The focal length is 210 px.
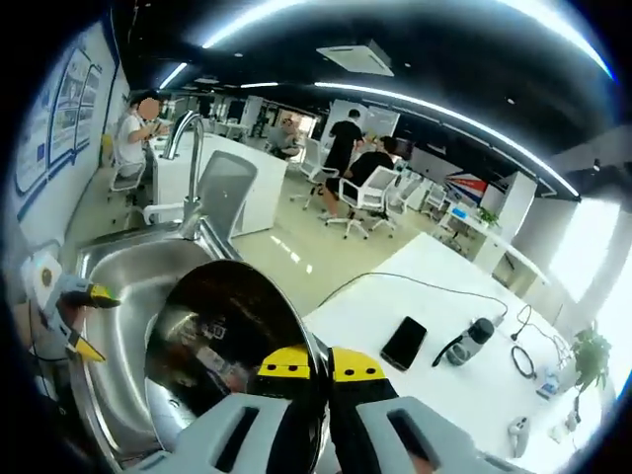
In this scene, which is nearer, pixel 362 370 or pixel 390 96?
pixel 362 370

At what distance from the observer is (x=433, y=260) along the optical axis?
0.91m

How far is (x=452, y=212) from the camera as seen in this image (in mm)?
2996

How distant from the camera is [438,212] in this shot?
4.93 meters

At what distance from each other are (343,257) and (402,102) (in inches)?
149.54

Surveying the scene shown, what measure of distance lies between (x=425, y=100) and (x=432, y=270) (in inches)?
154.11

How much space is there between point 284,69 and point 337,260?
4.28 m

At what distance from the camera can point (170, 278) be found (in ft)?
1.47

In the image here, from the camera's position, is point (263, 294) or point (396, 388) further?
point (396, 388)

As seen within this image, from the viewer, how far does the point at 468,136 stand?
357.0 cm

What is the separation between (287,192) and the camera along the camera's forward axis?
3.48 metres

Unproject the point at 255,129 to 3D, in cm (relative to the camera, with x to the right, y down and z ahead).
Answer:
(-199.7, -317.5, 498.8)

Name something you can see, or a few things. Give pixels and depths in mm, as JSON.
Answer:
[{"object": "bottle", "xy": [464, 342], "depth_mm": 376}, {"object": "phone", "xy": [402, 344], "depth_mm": 415}]

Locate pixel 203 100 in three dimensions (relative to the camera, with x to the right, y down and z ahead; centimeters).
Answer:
(-347.0, -404.7, 410.1)

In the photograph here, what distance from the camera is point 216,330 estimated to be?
0.17 metres

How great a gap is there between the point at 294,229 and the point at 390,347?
211.5 cm

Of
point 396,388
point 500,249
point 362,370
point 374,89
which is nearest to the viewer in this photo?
point 362,370

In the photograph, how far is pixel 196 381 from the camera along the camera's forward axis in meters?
0.14
